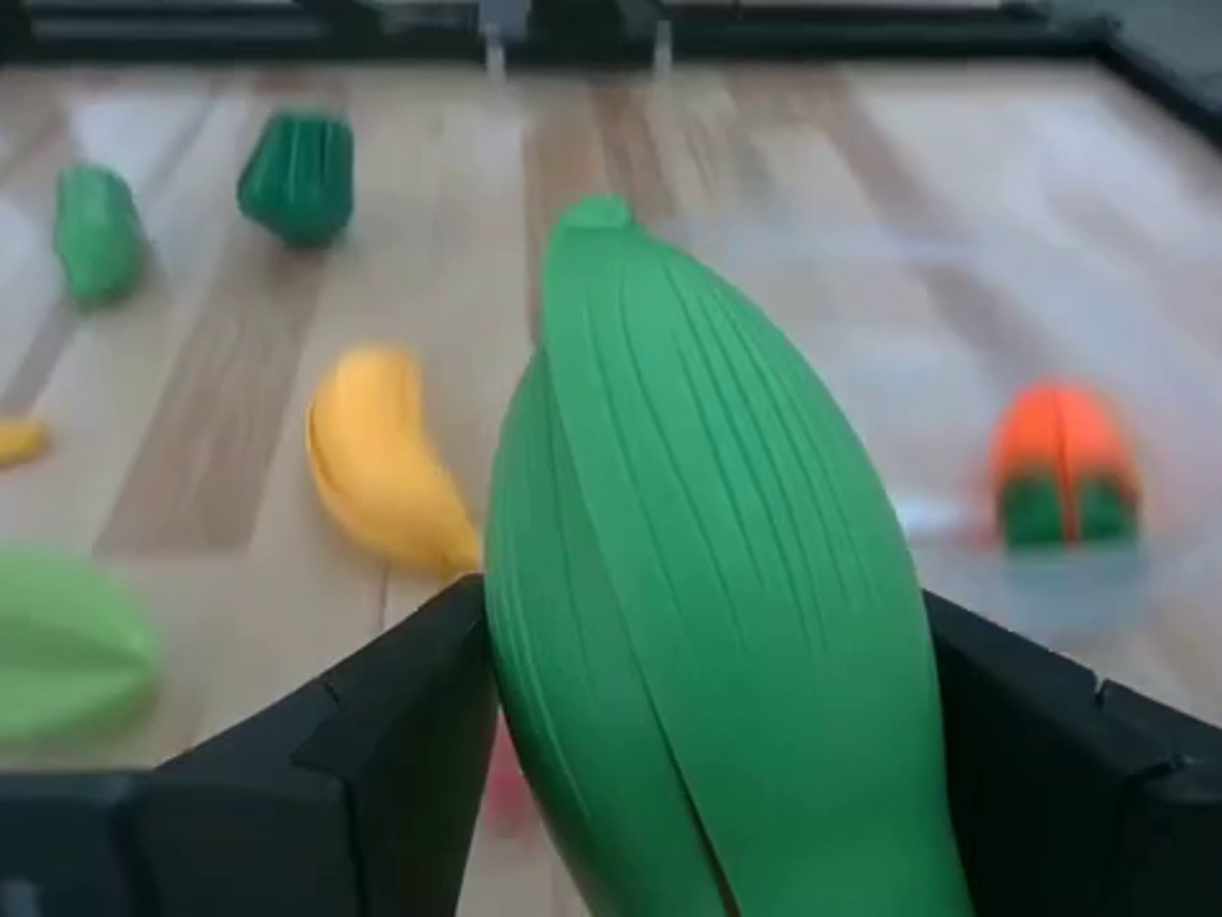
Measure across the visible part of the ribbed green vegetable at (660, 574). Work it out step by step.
True span ≈ 4.3 cm
Endpoints: (483, 601), (901, 539)
Apparent span = √((901 − 483)² + (601 − 539)²) = 423 px
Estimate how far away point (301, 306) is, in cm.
33.8
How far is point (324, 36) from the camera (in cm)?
51.9
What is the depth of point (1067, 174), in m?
0.449
